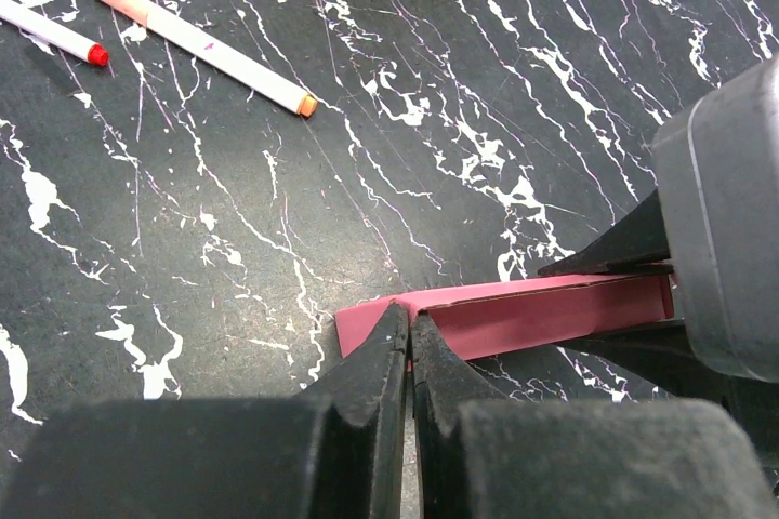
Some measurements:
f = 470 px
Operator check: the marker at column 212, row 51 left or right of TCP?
left

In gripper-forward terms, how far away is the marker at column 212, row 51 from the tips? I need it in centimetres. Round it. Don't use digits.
sixteen centimetres

